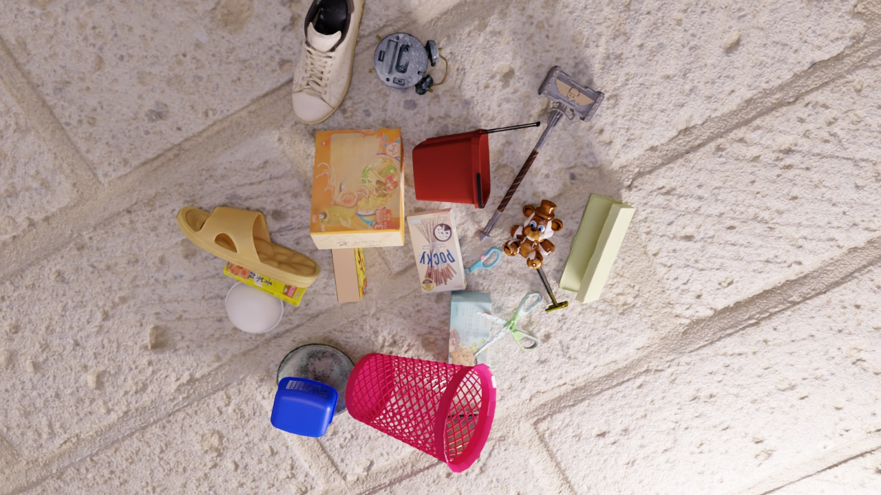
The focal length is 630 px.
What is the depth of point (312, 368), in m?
1.19
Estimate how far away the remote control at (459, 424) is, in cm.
124.9
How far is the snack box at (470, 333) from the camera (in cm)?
117.6
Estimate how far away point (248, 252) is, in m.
1.07
